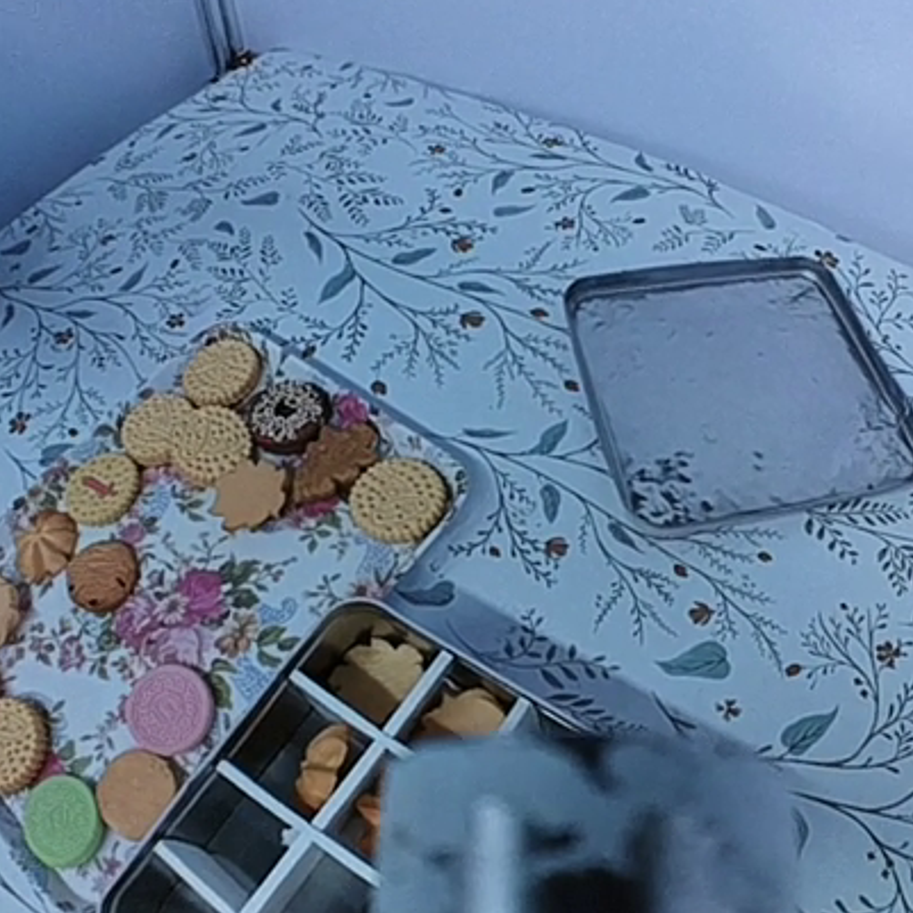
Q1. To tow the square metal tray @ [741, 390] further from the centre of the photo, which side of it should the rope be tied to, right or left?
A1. right

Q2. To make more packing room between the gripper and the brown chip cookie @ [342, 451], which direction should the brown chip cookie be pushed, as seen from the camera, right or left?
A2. left

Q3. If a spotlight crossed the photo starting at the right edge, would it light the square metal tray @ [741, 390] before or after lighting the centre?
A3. before

